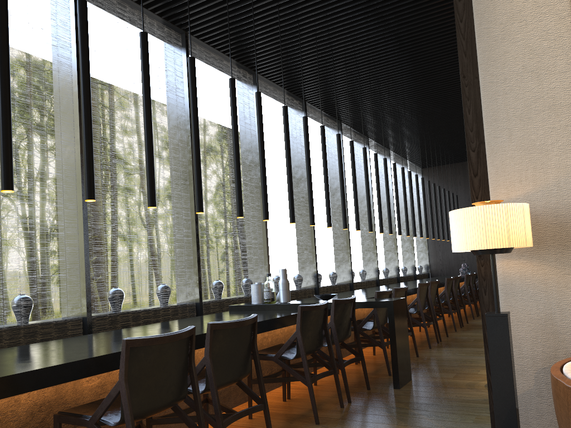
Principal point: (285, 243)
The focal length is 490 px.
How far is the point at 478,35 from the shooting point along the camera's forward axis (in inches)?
111

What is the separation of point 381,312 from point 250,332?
7.82 ft

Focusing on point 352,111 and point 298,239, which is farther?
point 352,111

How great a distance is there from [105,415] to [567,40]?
9.76 feet

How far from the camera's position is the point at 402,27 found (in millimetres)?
6040

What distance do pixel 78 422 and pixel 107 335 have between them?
1.36 metres

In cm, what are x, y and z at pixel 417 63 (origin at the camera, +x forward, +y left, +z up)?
(708, -190, 258)

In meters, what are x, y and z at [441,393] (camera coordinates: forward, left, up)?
(4.03, -1.28, -1.23)

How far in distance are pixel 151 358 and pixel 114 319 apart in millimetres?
2579

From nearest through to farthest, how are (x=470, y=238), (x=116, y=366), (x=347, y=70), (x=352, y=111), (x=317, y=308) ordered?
(x=470, y=238), (x=116, y=366), (x=317, y=308), (x=347, y=70), (x=352, y=111)

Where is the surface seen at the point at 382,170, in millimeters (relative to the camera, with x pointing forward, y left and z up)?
(12319, -2428, 1822)

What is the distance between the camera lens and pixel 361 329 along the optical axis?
501cm

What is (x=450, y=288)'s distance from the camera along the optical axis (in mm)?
7825

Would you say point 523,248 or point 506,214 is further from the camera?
point 523,248

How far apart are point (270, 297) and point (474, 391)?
6.78 ft

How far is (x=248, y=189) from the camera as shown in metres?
6.74

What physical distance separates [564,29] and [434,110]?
6974 millimetres

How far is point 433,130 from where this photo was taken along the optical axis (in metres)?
10.7

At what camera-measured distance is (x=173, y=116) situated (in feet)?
19.1

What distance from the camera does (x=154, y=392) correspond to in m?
2.29

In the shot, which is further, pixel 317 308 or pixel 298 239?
pixel 298 239

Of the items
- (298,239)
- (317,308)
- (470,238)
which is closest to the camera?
(470,238)

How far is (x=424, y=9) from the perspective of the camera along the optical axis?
560cm
